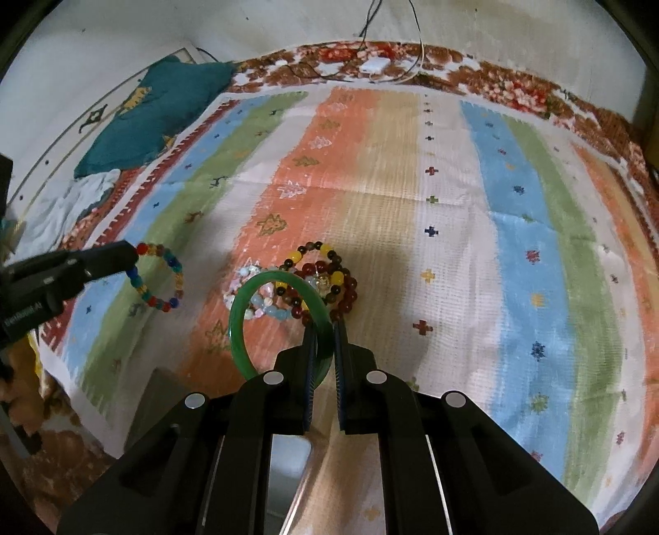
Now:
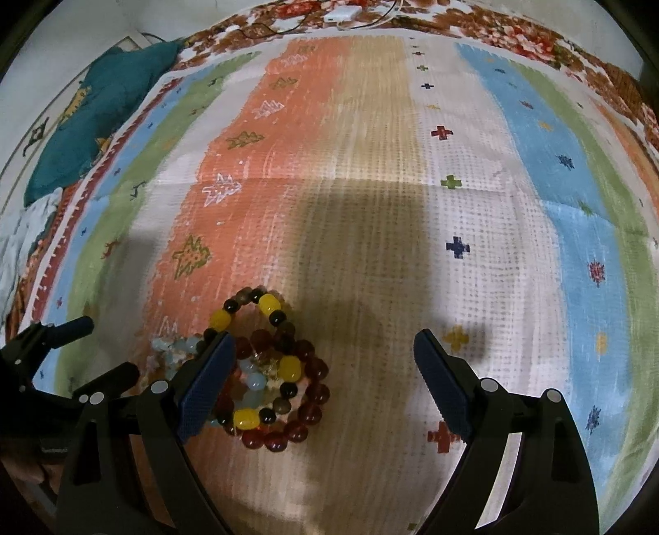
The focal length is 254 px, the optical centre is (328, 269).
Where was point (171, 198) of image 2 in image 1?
[251, 190]
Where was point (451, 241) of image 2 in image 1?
[428, 228]
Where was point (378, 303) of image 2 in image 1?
[385, 254]
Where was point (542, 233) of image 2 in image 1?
[488, 229]
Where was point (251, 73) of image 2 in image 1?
[305, 112]
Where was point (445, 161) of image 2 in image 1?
[431, 187]
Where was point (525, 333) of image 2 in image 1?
[471, 278]
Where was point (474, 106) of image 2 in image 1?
[459, 153]
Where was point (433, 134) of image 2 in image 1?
[426, 171]
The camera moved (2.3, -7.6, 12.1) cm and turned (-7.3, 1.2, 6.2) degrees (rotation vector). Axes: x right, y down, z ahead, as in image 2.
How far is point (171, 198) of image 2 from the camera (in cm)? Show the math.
Match in image 1: (251, 190)
Lens distortion: too large to triangulate
Estimated depth ≈ 21.4 cm
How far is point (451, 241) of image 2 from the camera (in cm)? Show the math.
Match in image 1: (428, 228)
Lens distortion: too large to triangulate
Estimated depth ≈ 15.0 cm
